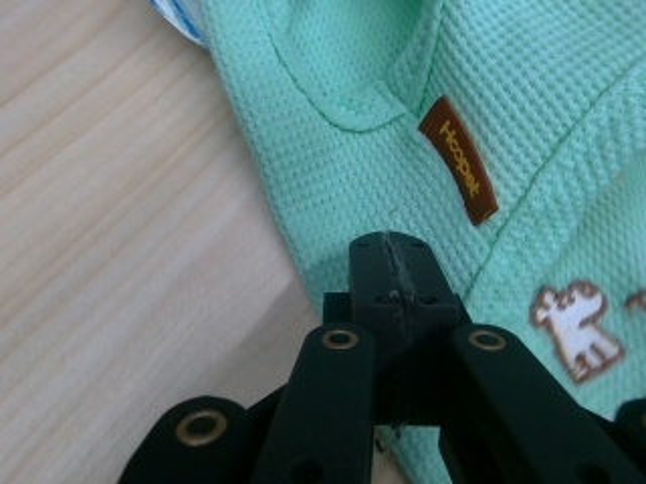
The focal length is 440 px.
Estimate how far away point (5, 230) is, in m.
0.116
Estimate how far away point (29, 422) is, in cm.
10.1
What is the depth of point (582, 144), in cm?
10.6
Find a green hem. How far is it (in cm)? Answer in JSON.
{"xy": [598, 132], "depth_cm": 10.5}
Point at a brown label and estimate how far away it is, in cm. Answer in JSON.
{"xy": [459, 160], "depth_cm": 11.8}
